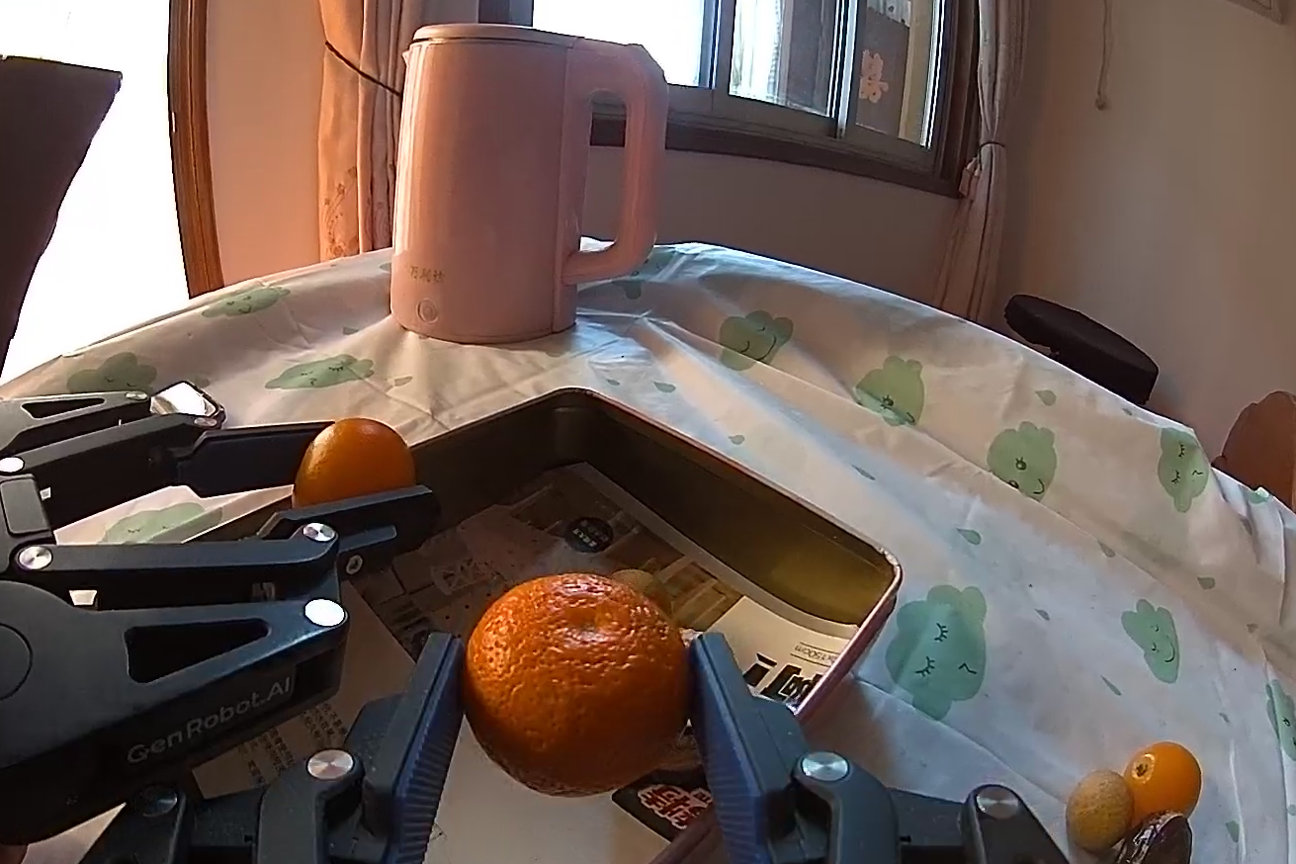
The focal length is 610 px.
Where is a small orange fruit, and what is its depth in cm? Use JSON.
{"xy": [577, 676], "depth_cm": 10.1}
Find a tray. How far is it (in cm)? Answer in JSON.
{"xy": [798, 592], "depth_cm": 20.1}
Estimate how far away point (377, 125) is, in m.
0.789
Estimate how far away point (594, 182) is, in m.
1.140
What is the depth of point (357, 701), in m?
0.167
